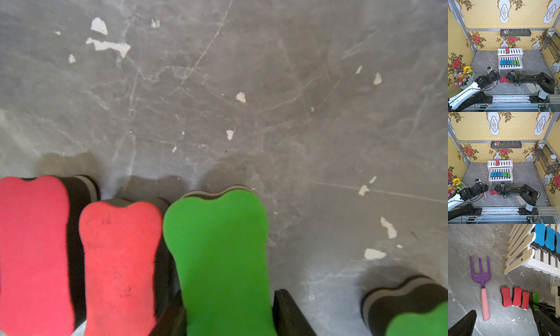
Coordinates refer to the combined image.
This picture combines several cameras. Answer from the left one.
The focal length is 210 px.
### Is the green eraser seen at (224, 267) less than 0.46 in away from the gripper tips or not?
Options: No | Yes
No

